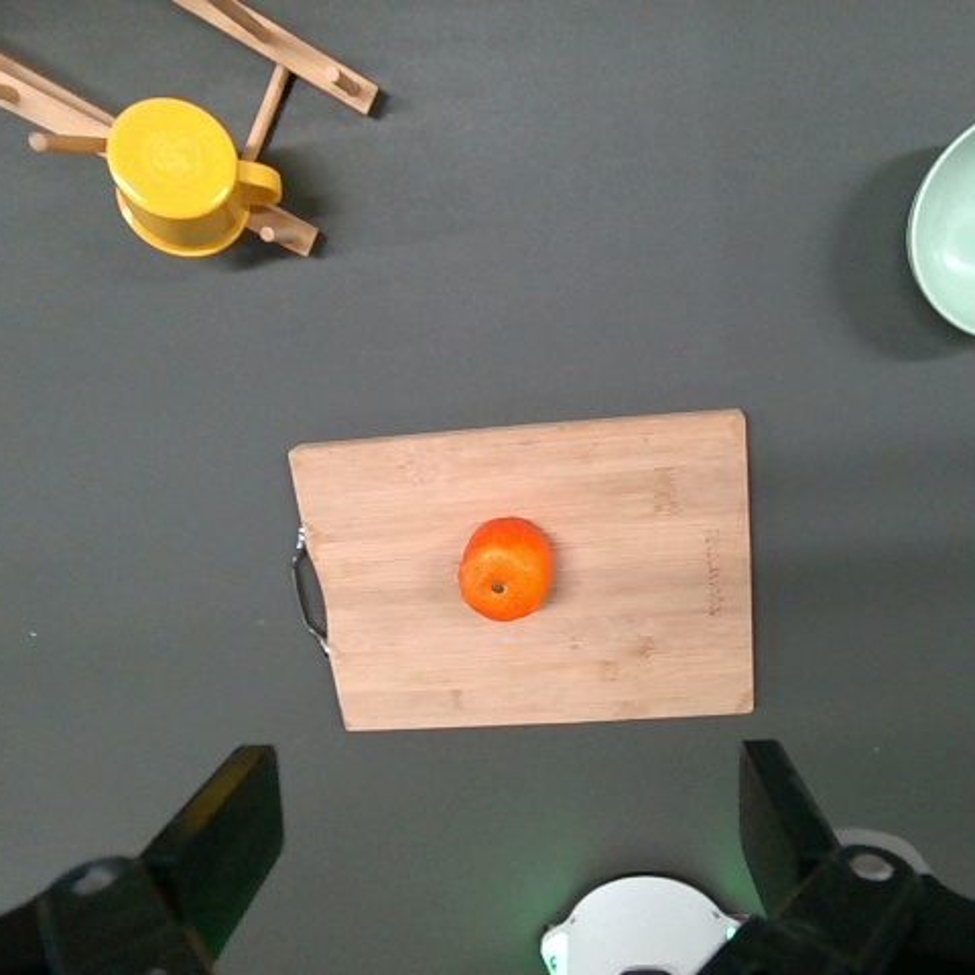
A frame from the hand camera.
What advance is still needed to bring the fingertips level with the orange in metres? Round it. Just the number.
=> 0.37
Where is the orange left-right relative to the gripper fingers, and how far in metres? Round it. Just the number. Positive means left.
=> +0.03
What translation, sideways and vertical only, points the jaws at the yellow cup in metres? Round it. Just the number. Use signs: + is left and down.
=> +0.20, -0.21
Quick sanity check: is the wooden cutting board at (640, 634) closer than 0.3 m to the end effector tips?
=> nope
Forward gap along the gripper's pointing direction between gripper tips and the yellow cup in metres? Round it. Just the number.
=> 0.30
